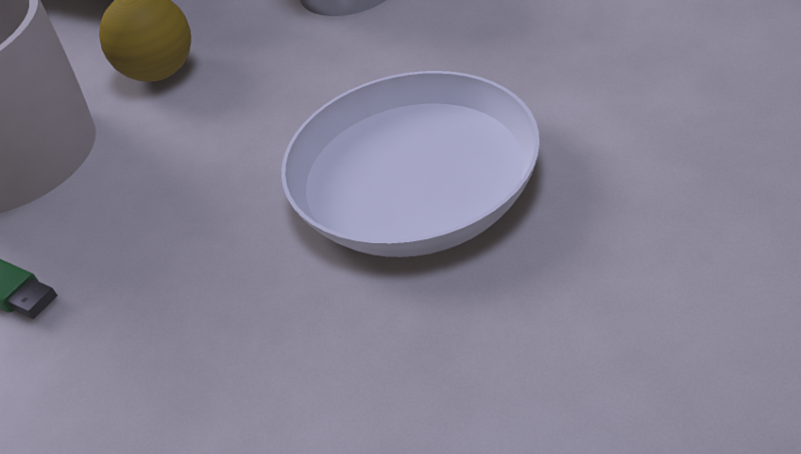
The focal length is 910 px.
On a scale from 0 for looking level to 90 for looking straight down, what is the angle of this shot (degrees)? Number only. 44
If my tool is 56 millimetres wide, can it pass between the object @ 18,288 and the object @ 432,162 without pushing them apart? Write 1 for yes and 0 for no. 1
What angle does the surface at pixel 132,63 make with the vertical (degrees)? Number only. 3
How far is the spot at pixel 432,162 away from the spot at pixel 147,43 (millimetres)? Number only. 142
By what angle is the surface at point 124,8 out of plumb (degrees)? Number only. 71
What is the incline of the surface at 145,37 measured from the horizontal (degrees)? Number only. 63
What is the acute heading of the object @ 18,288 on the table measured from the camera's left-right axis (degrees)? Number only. 32
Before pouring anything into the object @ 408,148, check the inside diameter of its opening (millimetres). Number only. 91
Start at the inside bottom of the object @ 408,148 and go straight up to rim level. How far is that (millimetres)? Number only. 11
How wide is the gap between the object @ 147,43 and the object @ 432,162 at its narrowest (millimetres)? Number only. 85
